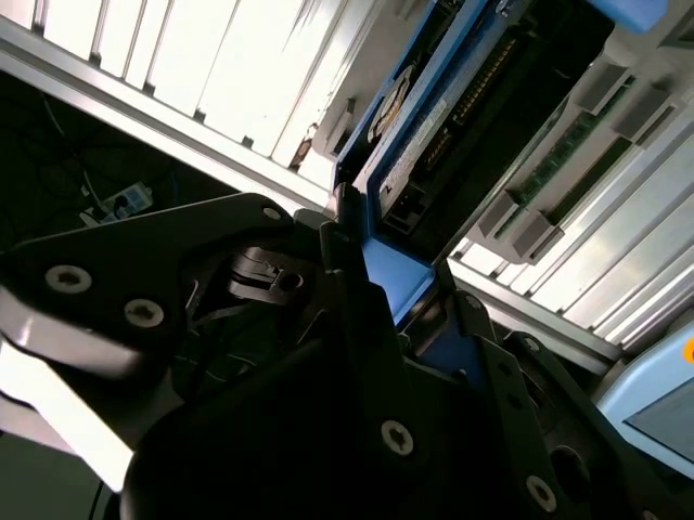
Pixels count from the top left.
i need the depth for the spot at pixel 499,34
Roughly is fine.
I'd estimate 11 centimetres.
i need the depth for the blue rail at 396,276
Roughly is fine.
I'd estimate 14 centimetres.
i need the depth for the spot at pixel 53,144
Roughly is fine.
I'd estimate 119 centimetres.
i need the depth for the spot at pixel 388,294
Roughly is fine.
I'd estimate 14 centimetres.
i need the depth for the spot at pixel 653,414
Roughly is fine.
I'd estimate 42 centimetres.
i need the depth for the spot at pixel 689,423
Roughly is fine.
I'd estimate 42 centimetres.
